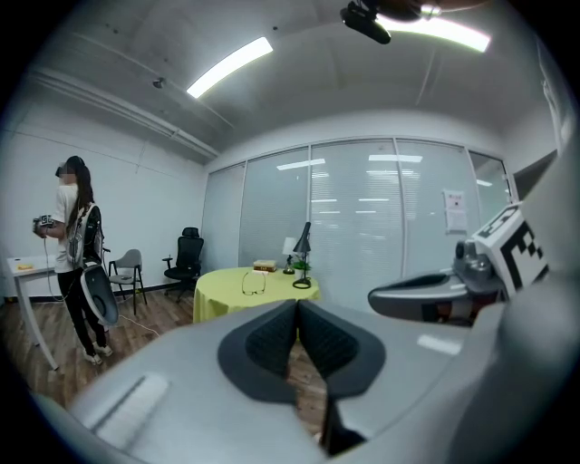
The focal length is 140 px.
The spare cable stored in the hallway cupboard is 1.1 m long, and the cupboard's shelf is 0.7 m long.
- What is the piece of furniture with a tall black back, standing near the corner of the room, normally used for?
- It is normally used for sitting on, such as at a desk.
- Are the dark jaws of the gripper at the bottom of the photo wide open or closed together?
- The jaws are closed, with their upper tips together.
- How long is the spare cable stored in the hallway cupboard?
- 1.1 m
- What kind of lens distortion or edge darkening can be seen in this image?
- The image has a wide fisheye look, with curved lines and dark corners.
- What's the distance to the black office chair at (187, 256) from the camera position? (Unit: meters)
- roughly 2.12 meters
